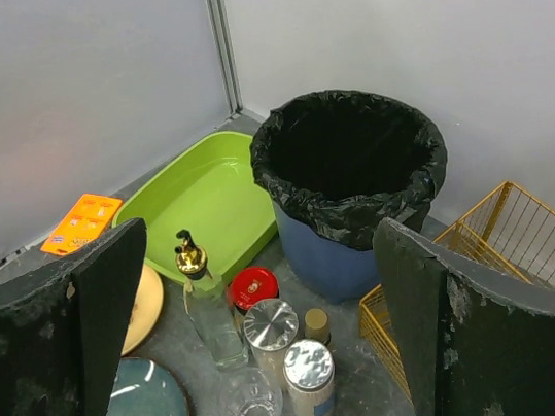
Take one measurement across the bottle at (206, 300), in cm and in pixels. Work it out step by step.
True size ≈ 5.1 cm
Edge pixels: (186, 308), (225, 293)
Size in pixels = √((225 − 186)² + (308 − 293)²) = 42 px
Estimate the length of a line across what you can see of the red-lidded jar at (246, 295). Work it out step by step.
True size ≈ 7.1 cm
Edge pixels: (233, 307), (272, 273)
Size in pixels = √((272 − 233)² + (307 − 273)²) = 52 px
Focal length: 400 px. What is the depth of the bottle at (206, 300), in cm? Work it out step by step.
Distance from the camera = focal length × true size ÷ size in pixels = 400 × 5.1 ÷ 42 = 48.6 cm
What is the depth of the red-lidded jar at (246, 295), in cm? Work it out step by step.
Distance from the camera = focal length × true size ÷ size in pixels = 400 × 7.1 ÷ 52 = 54.6 cm
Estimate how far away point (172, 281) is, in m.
0.740
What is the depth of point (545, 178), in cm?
61.0
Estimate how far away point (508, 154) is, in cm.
63.3
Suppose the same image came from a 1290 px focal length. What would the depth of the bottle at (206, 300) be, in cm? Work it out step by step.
Distance from the camera = focal length × true size ÷ size in pixels = 1290 × 5.1 ÷ 42 = 156.6 cm
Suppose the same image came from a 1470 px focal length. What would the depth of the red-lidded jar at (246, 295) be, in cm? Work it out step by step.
Distance from the camera = focal length × true size ÷ size in pixels = 1470 × 7.1 ÷ 52 = 200.7 cm
